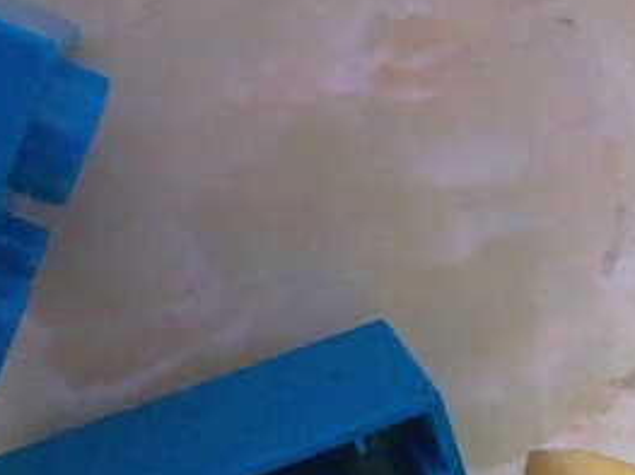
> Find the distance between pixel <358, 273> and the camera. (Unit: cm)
It's about 10.4cm away.
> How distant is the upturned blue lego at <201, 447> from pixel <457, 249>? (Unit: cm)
Roughly 3.5cm.
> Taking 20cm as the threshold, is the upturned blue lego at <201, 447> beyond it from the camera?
No.
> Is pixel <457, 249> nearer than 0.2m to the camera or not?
Yes.
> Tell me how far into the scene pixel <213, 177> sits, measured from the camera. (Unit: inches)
Around 3.9in.
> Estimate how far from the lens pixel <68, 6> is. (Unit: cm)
The camera is 9.1cm from pixel <68, 6>.
